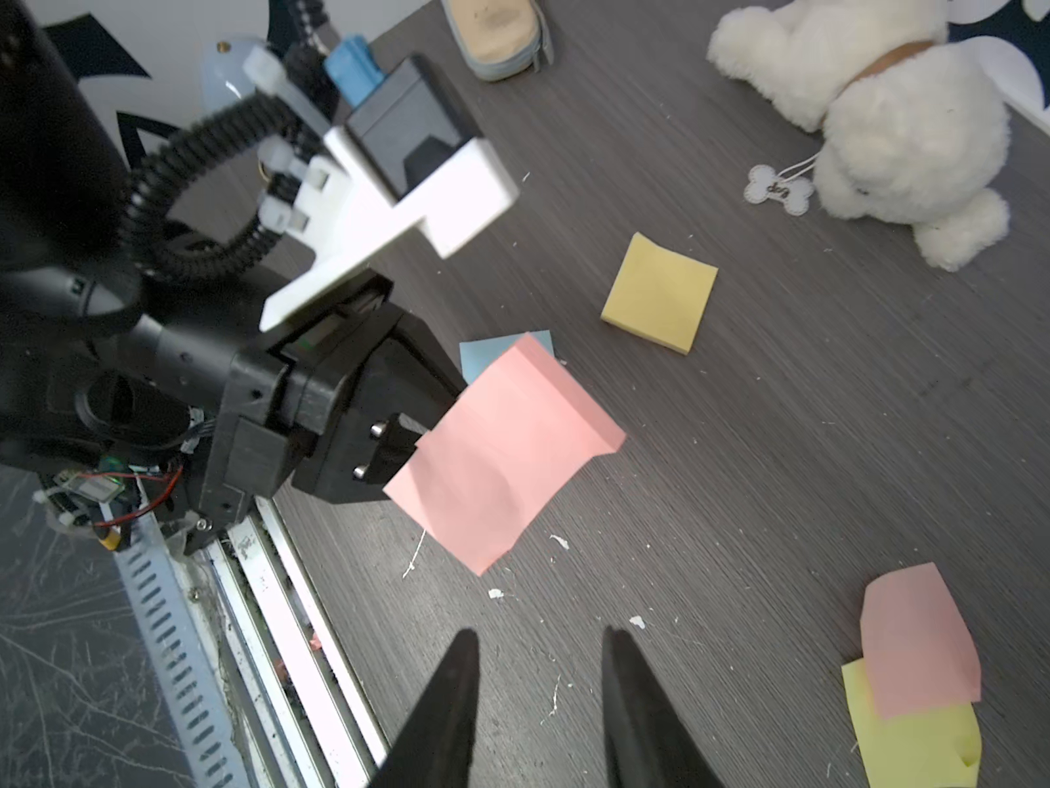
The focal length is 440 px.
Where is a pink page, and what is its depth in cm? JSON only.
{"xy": [923, 674], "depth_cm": 27.4}
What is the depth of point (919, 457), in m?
0.322
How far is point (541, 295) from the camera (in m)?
0.386
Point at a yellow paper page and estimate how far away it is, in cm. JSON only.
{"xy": [919, 750], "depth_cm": 27.5}
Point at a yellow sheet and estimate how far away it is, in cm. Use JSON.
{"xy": [657, 302], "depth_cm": 36.2}
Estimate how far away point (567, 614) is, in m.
0.320
